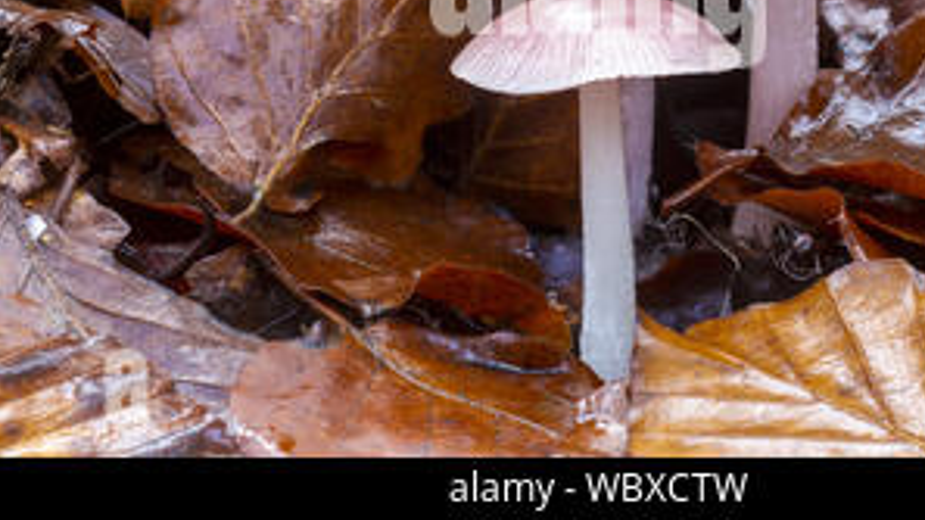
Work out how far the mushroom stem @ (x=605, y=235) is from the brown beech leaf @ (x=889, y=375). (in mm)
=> That's roughly 36 millimetres.
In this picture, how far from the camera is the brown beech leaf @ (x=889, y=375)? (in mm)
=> About 200 millimetres.
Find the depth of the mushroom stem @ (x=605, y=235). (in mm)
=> Around 223 millimetres.
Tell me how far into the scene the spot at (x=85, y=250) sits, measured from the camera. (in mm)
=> Roughly 215 millimetres from the viewpoint.
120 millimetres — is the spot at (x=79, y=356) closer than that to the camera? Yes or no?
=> no
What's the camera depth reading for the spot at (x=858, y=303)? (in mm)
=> The depth is 206 millimetres.
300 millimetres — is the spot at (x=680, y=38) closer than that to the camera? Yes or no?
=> yes
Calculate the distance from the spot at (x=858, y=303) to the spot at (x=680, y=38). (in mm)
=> Looks like 31 millimetres.
